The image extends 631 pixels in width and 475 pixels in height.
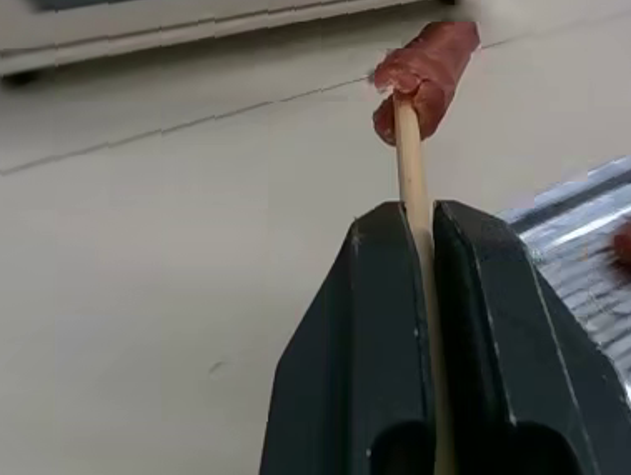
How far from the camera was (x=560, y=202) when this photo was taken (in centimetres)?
28.9

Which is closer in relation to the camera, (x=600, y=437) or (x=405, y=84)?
(x=600, y=437)

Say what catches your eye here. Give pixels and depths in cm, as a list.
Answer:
- skewer (412,169): 10.4 cm

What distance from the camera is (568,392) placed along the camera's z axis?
0.06m

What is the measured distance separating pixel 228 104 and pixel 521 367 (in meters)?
0.31

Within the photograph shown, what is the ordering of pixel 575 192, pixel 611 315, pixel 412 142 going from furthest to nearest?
pixel 575 192 > pixel 611 315 > pixel 412 142

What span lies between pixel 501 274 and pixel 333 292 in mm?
19

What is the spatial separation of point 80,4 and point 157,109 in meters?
0.07

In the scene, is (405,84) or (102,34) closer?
(405,84)

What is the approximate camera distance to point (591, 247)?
268 mm

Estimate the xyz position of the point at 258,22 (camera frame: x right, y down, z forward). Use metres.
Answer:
(-0.034, -0.126, 0.382)

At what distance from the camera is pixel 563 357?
0.07 metres

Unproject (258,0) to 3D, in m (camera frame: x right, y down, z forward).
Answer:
(-0.033, -0.137, 0.374)

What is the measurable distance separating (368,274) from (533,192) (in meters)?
0.24

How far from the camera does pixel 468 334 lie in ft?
0.23

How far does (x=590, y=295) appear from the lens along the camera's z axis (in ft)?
0.81

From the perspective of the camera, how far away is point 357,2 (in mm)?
395

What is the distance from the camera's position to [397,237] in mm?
80
